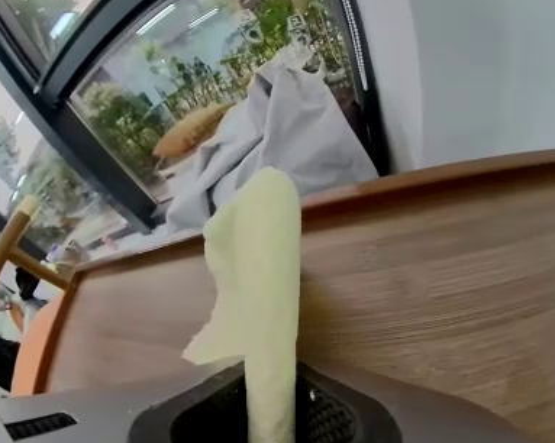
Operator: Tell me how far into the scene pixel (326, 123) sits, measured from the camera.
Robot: 291 millimetres
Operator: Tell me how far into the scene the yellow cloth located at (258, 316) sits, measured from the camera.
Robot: 75 millimetres
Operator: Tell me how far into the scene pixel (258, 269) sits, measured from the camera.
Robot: 83 millimetres
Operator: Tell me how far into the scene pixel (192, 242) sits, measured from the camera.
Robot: 179 millimetres
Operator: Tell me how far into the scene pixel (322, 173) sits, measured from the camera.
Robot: 304 millimetres
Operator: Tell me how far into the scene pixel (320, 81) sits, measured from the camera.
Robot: 318 millimetres
